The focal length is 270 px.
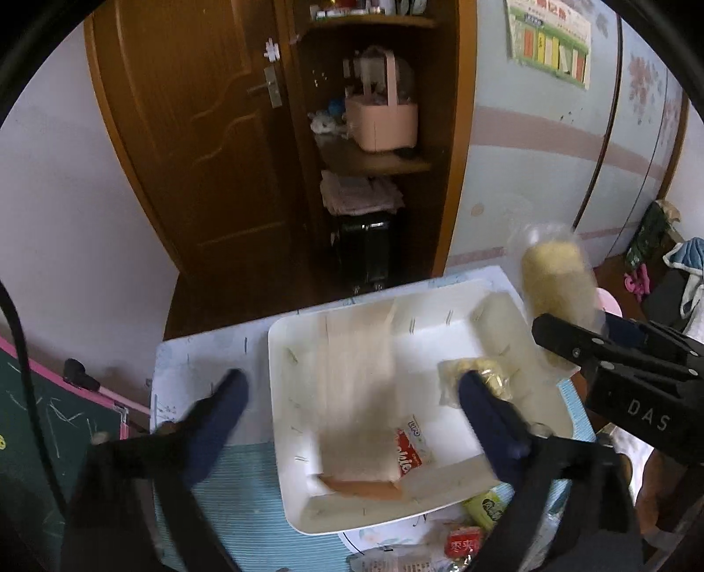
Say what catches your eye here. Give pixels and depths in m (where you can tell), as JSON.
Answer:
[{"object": "blue-striped cloth", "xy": [238, 497], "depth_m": 0.255}, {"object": "tray", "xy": [291, 440], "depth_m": 0.263}, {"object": "blurred long pale packet", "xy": [357, 392]}, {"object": "red-and-white snack packet", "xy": [409, 453], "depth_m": 0.272}, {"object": "yellow-wrapped snack", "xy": [495, 372], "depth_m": 0.312}, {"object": "chalkboard", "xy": [53, 423]}]

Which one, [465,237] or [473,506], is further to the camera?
[465,237]

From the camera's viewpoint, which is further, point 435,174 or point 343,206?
point 343,206

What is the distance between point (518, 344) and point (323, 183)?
41.18 inches

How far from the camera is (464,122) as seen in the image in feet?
1.660

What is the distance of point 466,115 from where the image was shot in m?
0.491

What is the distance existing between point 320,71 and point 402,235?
2.593 feet

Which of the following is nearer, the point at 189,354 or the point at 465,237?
the point at 189,354

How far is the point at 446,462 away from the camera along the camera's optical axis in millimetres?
271

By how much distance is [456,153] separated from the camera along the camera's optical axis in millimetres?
573

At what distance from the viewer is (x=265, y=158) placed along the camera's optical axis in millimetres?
1081

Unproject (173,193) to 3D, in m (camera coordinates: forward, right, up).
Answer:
(1.064, -0.881, 0.520)

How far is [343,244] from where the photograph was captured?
1074 mm

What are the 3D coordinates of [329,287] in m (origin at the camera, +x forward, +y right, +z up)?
(1.326, -0.099, 0.051)

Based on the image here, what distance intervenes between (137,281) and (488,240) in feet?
4.915

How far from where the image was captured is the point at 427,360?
1.189 feet

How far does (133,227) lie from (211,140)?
55.9cm

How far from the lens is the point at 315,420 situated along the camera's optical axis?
321 mm
